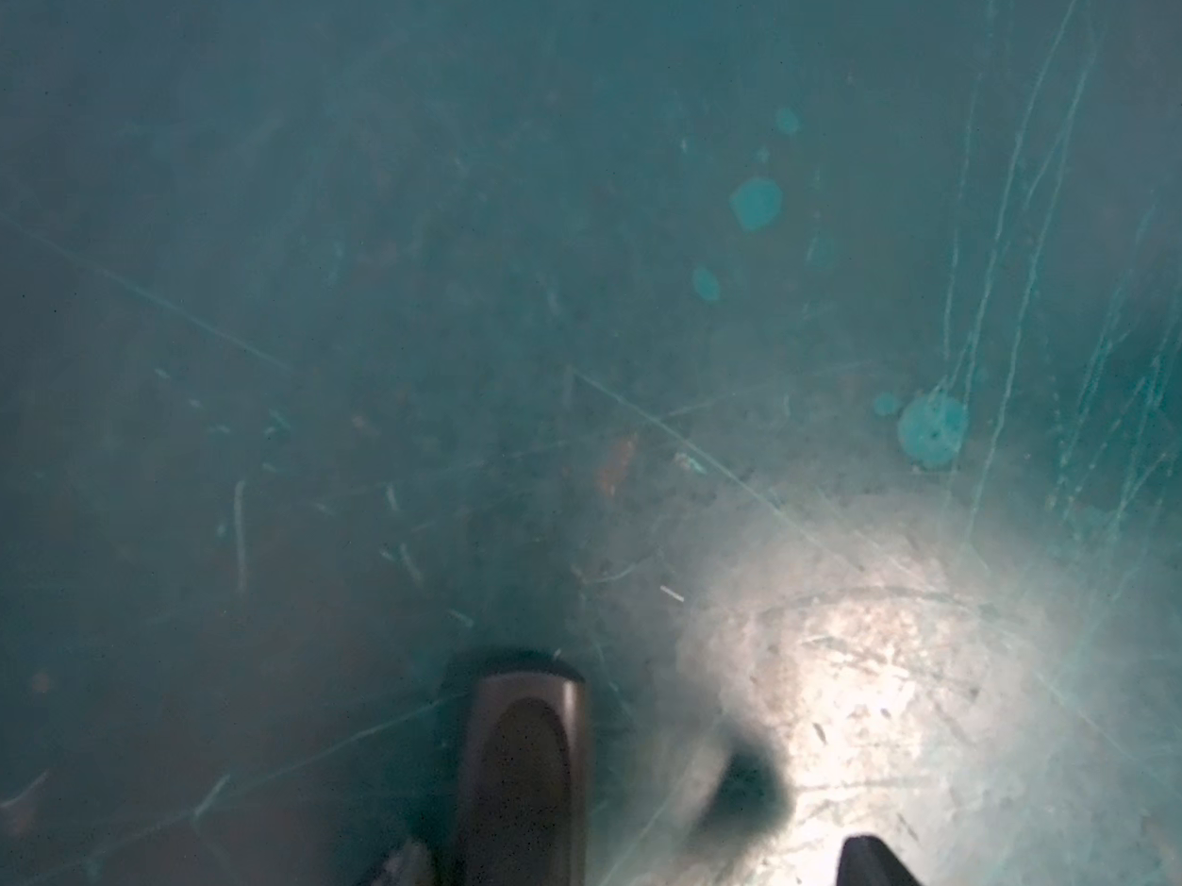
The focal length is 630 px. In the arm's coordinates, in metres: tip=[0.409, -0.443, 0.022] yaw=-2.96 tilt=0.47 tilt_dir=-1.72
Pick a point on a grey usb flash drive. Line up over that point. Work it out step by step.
Grey usb flash drive: pixel (524, 818)
Going straight down, the gripper lands at: (641, 818)
Gap right in the picture ≈ -0.018 m
Gap up in the picture ≈ 0.003 m
Picture right, in the arm's axes = (cos(yaw), sin(yaw)) = (cos(-2.96), sin(-2.96)) = (-0.984, -0.181)
Picture up, in the arm's axes = (-sin(yaw), cos(yaw)) = (0.181, -0.984)
Move = gap right · picture right + gap up · picture up = -0.018 · (-0.984, -0.181) + 0.003 · (0.181, -0.984) = (0.018, 0.000) m
Goal = tip + move = (0.409, -0.443) + (0.018, 0.000) = (0.427, -0.443) m
Distance to move = √(0.018² + 0.000²) = 0.018 m
Lined up before moving (within 0.02 m)? 0.018 < 0.02, so yes
